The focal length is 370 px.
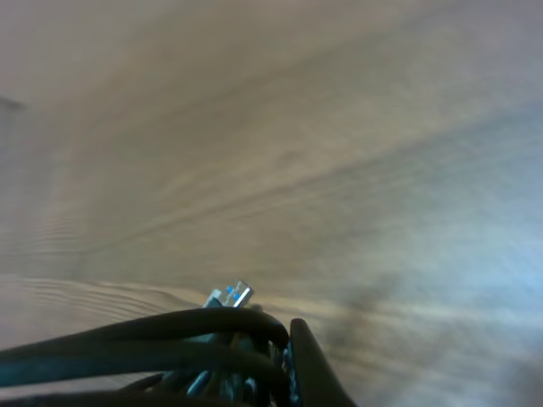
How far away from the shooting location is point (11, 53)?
0.653m

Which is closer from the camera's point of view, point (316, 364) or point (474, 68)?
point (316, 364)

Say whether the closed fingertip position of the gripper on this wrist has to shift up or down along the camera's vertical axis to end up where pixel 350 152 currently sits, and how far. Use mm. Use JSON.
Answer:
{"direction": "up", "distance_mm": 74}

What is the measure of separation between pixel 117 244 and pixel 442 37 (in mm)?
404

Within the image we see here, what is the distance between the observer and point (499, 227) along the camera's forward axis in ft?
0.676

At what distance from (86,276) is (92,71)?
1.220 ft

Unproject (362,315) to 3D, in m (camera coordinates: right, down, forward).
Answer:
(0.061, 0.075, 0.243)

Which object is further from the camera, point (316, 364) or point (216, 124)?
point (216, 124)

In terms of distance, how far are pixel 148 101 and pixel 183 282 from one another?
0.265 metres

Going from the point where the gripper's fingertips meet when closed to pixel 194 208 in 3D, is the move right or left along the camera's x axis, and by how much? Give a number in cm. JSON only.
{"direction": "left", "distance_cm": 8.2}

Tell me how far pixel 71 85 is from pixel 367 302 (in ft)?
2.256

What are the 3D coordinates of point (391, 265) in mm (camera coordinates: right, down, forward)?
(80, 41, 239)

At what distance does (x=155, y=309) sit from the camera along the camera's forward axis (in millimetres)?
376

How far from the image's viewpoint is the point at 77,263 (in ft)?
1.649

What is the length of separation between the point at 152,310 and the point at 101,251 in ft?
0.456

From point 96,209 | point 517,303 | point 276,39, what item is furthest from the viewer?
point 96,209

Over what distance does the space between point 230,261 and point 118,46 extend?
0.453 metres

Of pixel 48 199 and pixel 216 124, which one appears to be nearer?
pixel 216 124

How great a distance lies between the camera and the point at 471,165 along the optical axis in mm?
224

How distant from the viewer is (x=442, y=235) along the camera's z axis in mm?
224

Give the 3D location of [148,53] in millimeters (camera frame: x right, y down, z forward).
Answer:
(-176, -216, 533)

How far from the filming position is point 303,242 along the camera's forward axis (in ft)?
0.941

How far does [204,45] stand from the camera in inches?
17.59

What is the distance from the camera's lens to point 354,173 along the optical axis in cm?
27.5

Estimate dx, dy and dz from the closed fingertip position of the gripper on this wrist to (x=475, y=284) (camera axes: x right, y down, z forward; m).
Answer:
(0.115, 0.012, 0.112)

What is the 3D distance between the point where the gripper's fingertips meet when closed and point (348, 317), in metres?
0.168

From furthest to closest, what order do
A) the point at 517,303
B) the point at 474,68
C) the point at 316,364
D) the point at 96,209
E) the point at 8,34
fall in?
the point at 8,34
the point at 96,209
the point at 474,68
the point at 517,303
the point at 316,364
